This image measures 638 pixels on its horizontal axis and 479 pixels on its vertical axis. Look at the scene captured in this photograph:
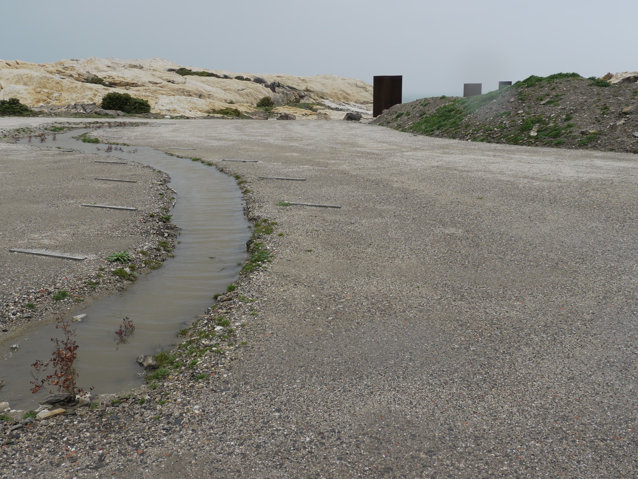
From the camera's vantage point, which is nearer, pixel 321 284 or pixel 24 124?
pixel 321 284

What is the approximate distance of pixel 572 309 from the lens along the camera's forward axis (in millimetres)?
6205

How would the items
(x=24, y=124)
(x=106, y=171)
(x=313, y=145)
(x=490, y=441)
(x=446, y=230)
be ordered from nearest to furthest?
(x=490, y=441)
(x=446, y=230)
(x=106, y=171)
(x=313, y=145)
(x=24, y=124)

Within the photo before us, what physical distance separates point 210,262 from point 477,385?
16.1 feet

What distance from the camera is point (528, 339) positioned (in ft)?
17.9

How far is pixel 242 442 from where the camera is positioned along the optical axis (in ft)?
12.4

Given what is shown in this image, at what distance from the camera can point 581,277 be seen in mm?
7190

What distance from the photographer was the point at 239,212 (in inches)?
436

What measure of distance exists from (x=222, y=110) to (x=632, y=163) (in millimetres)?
38737

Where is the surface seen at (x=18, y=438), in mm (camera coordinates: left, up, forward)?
(2397, -1586, 3754)

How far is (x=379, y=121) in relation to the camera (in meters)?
36.8

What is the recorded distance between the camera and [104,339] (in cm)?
552

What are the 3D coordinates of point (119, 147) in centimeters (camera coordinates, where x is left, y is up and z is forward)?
(900, 415, 2152)

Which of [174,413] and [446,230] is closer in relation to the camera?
[174,413]

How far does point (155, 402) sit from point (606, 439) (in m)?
3.66

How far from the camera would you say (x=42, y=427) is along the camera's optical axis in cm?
391

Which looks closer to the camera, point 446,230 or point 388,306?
point 388,306

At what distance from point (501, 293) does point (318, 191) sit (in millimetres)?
6628

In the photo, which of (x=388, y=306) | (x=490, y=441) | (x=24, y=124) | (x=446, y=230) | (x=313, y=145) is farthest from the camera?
(x=24, y=124)

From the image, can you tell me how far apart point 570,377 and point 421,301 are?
192cm

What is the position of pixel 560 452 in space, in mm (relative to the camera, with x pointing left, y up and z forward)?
(-1782, -1583, 3815)

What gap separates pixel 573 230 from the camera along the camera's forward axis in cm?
947

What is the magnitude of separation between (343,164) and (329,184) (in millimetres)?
3677
